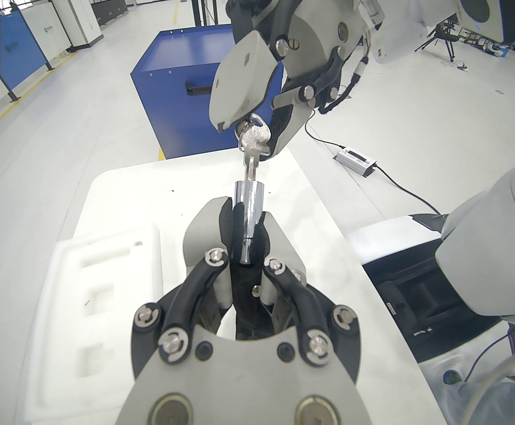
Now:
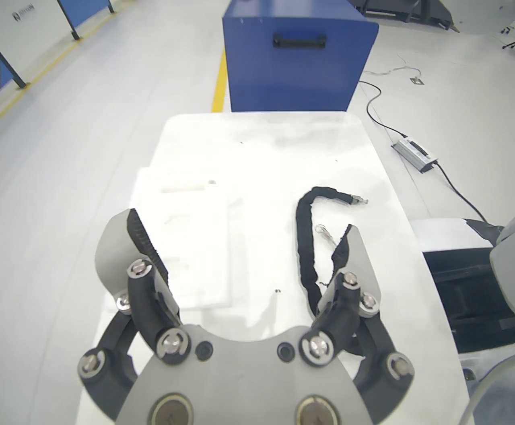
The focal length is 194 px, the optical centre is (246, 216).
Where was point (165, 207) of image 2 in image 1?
[86, 283]
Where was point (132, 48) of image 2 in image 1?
[73, 102]
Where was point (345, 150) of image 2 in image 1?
[277, 180]
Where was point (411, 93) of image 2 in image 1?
[342, 108]
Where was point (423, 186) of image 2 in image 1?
[369, 189]
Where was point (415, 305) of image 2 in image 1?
[369, 335]
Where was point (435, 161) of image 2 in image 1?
[374, 164]
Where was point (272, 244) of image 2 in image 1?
hidden
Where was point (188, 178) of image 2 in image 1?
[111, 244]
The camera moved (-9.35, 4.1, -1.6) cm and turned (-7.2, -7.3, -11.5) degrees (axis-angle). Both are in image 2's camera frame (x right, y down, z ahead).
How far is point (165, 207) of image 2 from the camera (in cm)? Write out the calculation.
In image 1: (86, 283)
Lens distortion: too large to triangulate
Depth ≈ 39.7 cm
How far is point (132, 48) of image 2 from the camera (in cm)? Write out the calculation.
In image 1: (73, 102)
Lens distortion: too large to triangulate
Depth ≈ 236.5 cm
